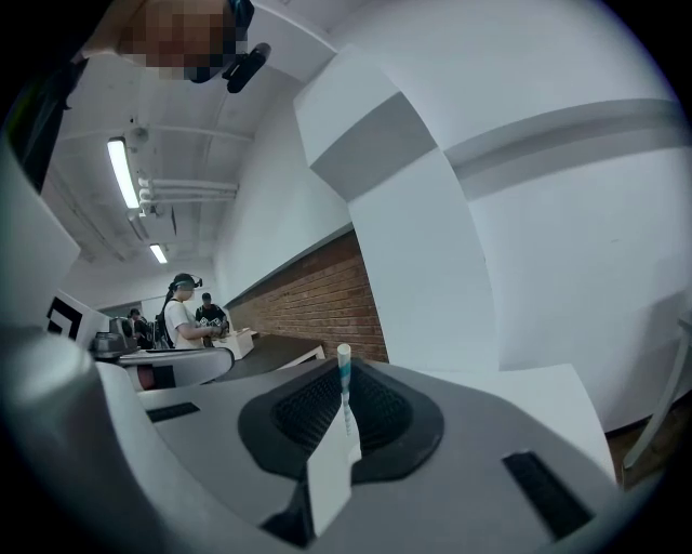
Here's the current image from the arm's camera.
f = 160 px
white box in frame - yes
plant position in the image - not in this picture
